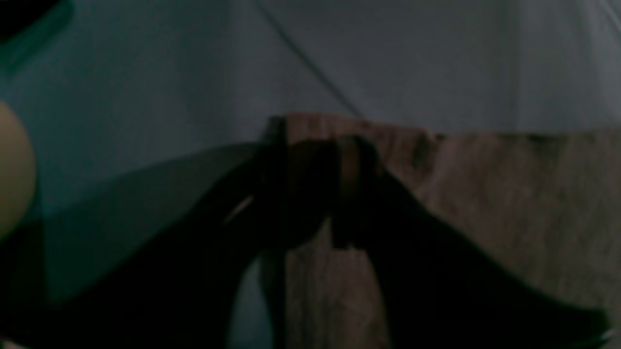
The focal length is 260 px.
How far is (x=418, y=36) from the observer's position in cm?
10.7

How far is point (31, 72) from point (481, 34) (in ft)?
0.572

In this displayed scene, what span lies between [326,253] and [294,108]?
0.058 m

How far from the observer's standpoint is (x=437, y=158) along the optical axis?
108 millimetres

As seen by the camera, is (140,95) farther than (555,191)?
No

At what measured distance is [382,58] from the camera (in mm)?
106

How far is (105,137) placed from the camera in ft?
0.318

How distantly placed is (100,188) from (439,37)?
0.146 metres

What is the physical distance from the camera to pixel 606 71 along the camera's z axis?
118 millimetres

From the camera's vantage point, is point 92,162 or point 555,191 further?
point 555,191

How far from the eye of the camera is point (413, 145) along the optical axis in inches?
4.25

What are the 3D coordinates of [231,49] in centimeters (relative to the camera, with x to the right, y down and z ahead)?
(-3.2, -4.8, 10.0)

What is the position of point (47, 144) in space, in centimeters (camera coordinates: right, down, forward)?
(-9.8, -1.2, 9.5)

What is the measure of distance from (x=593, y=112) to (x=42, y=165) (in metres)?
0.232

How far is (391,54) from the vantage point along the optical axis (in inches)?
4.20

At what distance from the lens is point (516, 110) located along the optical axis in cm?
11.5

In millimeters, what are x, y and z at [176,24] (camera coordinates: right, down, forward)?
(-51, -57, 97)

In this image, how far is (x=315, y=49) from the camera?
10.3 cm

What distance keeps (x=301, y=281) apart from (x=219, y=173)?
0.173 feet

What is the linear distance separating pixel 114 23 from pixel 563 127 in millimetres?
190
